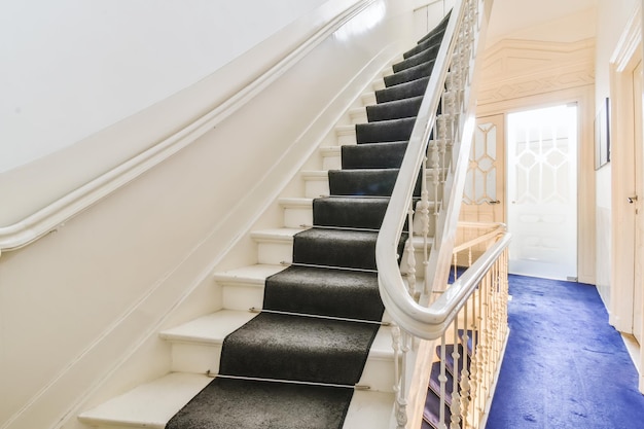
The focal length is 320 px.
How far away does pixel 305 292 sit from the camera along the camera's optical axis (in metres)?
1.48

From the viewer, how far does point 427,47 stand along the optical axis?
3.15m

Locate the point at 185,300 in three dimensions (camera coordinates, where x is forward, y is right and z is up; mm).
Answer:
(1431, -604, -383)

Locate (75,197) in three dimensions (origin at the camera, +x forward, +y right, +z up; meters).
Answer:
(0.97, -0.74, 0.05)

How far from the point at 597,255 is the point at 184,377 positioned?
4573mm

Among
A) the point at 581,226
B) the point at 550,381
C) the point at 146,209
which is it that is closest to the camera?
the point at 146,209

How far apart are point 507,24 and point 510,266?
134 inches

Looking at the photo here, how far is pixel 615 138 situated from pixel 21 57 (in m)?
3.64

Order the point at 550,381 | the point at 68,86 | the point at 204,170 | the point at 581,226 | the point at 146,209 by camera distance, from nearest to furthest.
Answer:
1. the point at 68,86
2. the point at 146,209
3. the point at 204,170
4. the point at 550,381
5. the point at 581,226

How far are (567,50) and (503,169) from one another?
1.61 meters

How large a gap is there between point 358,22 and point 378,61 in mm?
478

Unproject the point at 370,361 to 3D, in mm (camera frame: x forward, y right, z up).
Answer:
(1158, 175, -528)

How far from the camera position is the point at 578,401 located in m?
1.81

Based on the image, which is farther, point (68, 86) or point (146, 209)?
point (146, 209)

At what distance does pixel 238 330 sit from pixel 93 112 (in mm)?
972

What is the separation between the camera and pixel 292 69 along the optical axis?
2109 mm

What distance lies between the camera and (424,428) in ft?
6.42

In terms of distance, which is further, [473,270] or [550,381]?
[550,381]

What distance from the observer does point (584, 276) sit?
4059 millimetres

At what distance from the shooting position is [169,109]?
120 centimetres

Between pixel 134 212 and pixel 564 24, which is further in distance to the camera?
pixel 564 24

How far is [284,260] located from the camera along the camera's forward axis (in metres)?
1.80

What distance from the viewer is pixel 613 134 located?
2619 millimetres
